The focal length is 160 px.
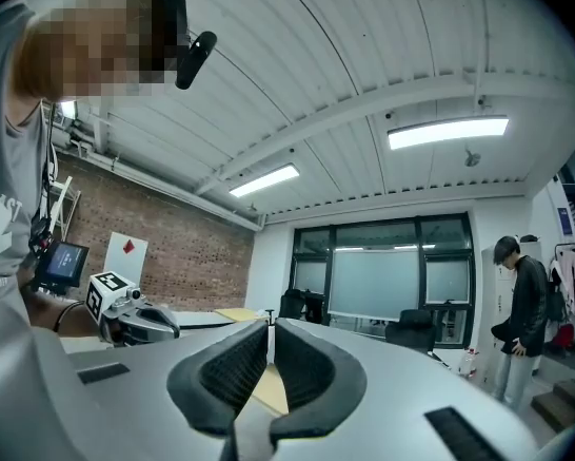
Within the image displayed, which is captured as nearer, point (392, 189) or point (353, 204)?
point (392, 189)

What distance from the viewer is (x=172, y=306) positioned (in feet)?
7.950

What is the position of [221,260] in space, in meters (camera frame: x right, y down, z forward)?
(-1.530, 0.682, 3.454)

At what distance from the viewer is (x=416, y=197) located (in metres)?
2.319

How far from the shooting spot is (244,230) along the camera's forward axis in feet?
13.466

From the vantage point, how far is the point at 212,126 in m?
1.604

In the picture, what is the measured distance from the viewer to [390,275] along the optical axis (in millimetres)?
2588

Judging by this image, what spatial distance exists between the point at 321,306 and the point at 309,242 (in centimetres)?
151.0

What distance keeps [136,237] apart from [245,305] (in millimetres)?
2976

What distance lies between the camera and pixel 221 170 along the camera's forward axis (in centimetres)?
231.6

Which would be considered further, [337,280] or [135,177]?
[337,280]

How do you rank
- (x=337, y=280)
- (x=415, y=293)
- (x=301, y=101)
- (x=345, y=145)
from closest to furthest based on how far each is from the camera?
(x=301, y=101), (x=345, y=145), (x=415, y=293), (x=337, y=280)

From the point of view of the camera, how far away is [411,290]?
7.525ft

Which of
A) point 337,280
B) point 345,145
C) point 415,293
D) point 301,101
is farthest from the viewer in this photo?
point 337,280

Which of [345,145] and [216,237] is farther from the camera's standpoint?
[216,237]

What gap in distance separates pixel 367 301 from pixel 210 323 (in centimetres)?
333.9

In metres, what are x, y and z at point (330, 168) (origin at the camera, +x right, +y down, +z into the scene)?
(0.630, -0.911, 2.243)

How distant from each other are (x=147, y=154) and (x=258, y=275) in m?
3.489

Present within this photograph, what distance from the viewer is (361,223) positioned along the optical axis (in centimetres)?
321.7

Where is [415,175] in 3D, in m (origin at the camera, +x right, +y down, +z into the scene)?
(1.933, -0.841, 2.022)

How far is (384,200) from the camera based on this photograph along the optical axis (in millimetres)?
2632

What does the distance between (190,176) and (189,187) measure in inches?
19.12

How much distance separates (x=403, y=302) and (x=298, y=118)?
316.4 centimetres
